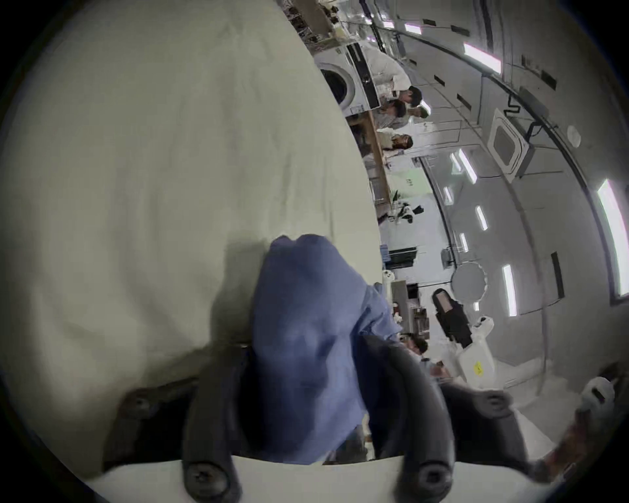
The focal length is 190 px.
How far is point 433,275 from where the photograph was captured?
4.33 m

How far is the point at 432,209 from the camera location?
4.69 metres

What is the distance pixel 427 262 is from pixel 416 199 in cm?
182.6

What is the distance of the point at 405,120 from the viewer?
2.08 m

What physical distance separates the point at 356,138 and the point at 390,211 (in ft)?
8.11

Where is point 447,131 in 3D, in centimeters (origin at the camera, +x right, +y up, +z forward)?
(474.5, 430.1, 463.3)

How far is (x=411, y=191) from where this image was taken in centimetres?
466.8

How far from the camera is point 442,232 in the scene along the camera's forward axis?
4.48m

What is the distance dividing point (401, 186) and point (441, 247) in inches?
81.93

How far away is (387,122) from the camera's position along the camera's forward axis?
6.639 ft

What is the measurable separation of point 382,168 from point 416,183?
3.84 m

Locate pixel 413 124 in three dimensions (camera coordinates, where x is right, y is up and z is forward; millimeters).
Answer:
(3586, 4606, 5116)

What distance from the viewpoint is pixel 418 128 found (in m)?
5.06

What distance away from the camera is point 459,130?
4.43 meters

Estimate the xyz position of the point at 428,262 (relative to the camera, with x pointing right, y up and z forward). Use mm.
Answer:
(3075, -283, 4464)

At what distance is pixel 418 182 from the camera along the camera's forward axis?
184.86 inches
